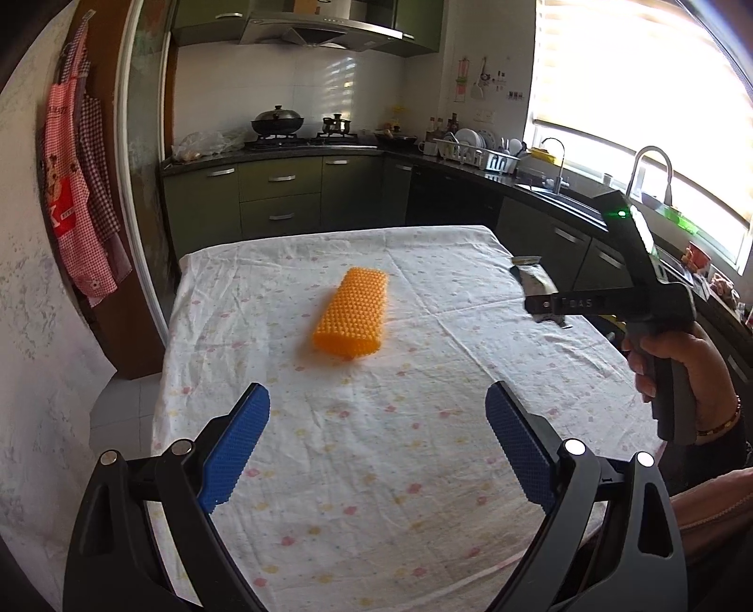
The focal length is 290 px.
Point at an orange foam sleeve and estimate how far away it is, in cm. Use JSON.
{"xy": [348, 330], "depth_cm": 28.0}
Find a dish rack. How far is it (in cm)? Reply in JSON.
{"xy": [487, 160], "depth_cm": 124.0}
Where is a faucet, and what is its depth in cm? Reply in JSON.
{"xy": [558, 183], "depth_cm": 109.9}
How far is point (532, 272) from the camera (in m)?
0.28
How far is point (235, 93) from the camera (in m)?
1.30
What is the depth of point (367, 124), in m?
1.88
